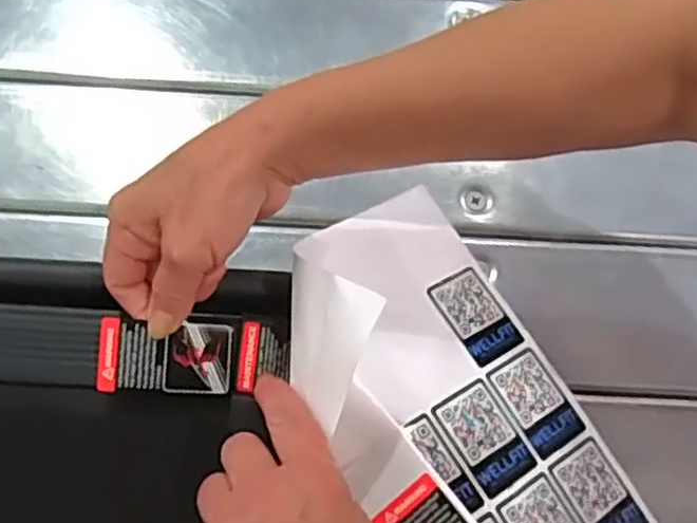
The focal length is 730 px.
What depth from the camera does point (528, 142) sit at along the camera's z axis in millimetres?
334

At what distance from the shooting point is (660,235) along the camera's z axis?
0.50 m

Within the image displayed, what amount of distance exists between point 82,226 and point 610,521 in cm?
34.1

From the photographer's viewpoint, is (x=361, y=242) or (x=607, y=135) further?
(x=361, y=242)

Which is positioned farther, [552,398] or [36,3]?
[36,3]

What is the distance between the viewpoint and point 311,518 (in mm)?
283

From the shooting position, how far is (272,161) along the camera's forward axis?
31.7cm

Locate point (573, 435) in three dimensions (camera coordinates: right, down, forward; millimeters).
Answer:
(113, 88, 381)

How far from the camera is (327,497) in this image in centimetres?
29.0

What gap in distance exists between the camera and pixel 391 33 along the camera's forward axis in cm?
56.4

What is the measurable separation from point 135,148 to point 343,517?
29.9 centimetres

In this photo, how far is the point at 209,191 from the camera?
1.022 ft

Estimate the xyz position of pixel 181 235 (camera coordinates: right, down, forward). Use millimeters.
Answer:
(-73, -12, 313)

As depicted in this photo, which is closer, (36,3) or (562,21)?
(562,21)

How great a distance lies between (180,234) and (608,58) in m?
0.19

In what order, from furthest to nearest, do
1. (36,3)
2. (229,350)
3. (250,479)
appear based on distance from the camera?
(36,3) > (229,350) > (250,479)

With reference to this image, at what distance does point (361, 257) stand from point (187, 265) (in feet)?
0.34

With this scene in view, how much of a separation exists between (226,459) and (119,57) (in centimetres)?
36.0

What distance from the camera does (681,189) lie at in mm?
514

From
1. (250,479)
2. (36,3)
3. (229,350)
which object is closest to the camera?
(250,479)

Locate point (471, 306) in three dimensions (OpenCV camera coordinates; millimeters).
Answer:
(65, 24, 397)

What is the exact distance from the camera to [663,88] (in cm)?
30.4
